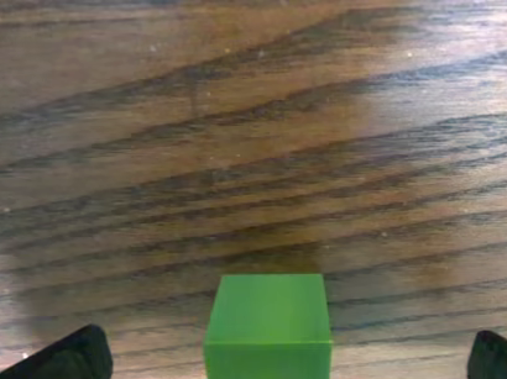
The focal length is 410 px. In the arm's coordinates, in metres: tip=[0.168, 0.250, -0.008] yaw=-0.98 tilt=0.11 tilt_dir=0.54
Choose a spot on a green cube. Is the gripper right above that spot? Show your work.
Green cube: pixel (268, 343)
Where the gripper would land: (288, 350)
Gap right in the image ≈ -0.004 m
Gap up in the image ≈ 0.014 m
Image right, in the arm's axes = (cos(yaw), sin(yaw)) = (cos(-0.98), sin(-0.98)) = (0.557, -0.830)
Image up, in the arm's axes = (-sin(yaw), cos(yaw)) = (0.830, 0.557)
Move = gap right · image right + gap up · image up = -0.004 · (0.557, -0.830) + 0.014 · (0.830, 0.557) = (0.009, 0.011) m
Target = tip + move = (0.168, 0.250) + (0.009, 0.011) = (0.177, 0.261) m
Length of the move = √(0.009² + 0.011²) = 0.014 m
Lined up (within 0.02 m)? 0.014 < 0.02, so yes
